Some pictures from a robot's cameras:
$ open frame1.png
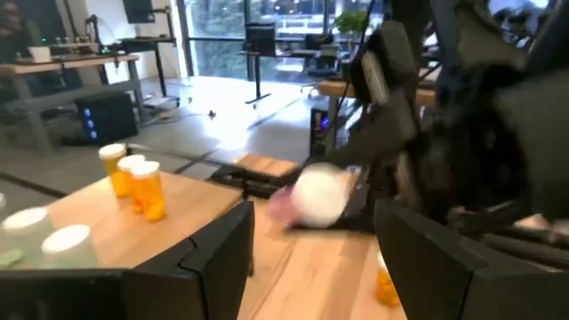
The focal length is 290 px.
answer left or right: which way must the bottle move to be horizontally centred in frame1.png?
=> right
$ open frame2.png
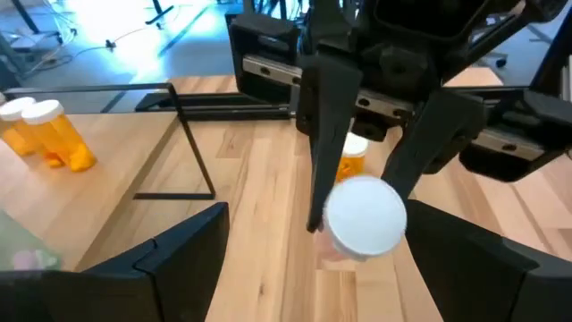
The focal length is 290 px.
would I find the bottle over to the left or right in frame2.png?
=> left
